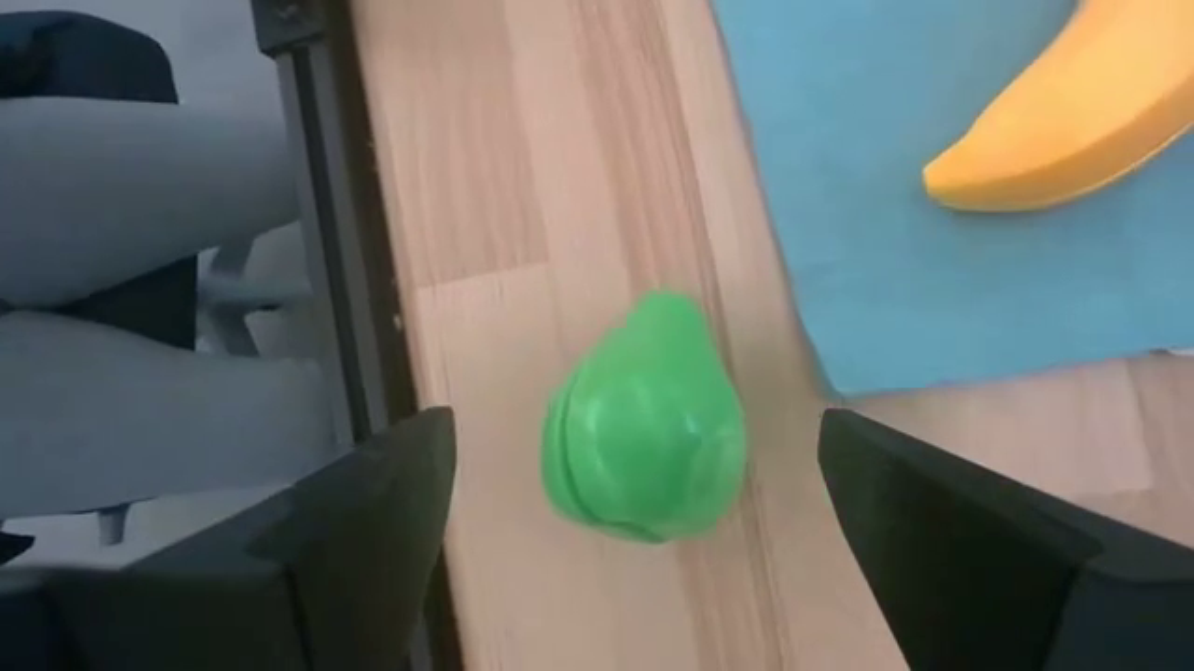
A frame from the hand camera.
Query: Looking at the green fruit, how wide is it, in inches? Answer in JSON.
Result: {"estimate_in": 1.8}
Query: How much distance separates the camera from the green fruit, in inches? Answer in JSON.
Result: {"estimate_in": 5.1}
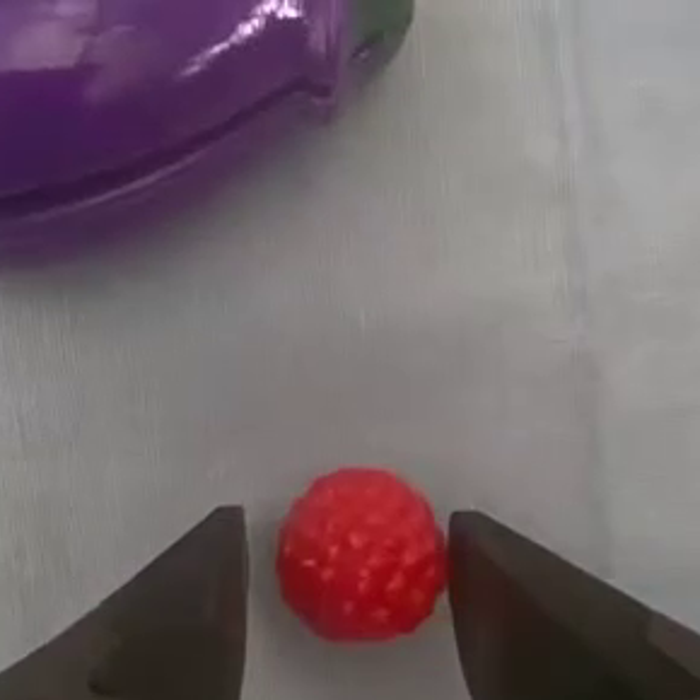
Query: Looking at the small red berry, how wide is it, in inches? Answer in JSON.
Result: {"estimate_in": 0.9}
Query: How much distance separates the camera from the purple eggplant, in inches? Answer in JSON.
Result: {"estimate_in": 3.3}
